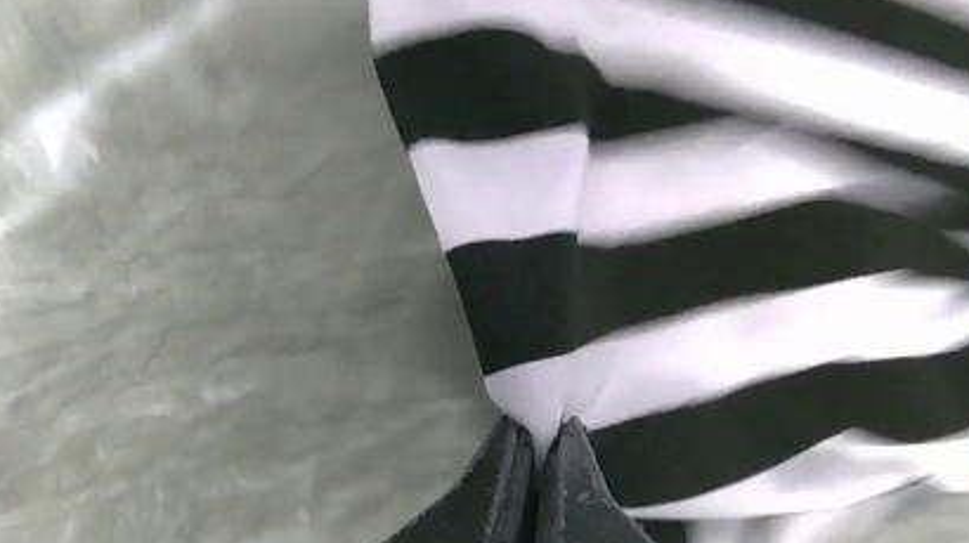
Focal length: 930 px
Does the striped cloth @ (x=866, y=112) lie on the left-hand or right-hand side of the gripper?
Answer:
Right
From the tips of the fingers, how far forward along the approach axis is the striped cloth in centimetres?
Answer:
Approx. 11.9 cm
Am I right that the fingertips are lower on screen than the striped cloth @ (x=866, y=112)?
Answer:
Yes
